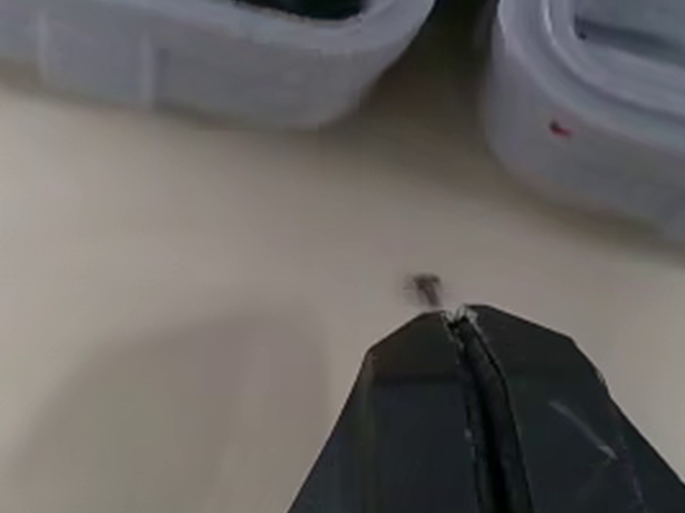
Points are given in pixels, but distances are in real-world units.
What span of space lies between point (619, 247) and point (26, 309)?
68mm

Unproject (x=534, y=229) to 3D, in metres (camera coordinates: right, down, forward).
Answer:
(0.023, -0.003, 0.121)

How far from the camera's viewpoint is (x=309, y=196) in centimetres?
11.6

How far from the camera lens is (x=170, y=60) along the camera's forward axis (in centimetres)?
10.8

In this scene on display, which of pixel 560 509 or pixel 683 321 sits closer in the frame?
pixel 560 509

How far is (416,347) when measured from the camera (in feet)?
0.314

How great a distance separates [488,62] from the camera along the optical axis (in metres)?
0.116

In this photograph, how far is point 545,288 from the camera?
0.386 feet

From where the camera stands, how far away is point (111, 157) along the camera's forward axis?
0.370ft

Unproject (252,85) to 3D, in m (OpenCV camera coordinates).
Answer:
(-0.010, -0.018, 0.110)

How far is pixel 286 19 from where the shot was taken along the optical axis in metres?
0.106

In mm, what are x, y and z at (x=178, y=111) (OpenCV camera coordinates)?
(-19, -16, 116)

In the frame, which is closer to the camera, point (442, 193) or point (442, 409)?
point (442, 409)

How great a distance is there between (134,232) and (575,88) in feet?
0.164

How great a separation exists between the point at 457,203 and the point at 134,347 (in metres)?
0.041

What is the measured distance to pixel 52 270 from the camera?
0.349ft

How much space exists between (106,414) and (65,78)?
0.038 metres

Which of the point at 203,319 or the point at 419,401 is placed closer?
the point at 419,401

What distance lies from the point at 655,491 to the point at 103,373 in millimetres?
58

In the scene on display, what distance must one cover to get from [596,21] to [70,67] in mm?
68

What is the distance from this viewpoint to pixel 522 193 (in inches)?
4.81
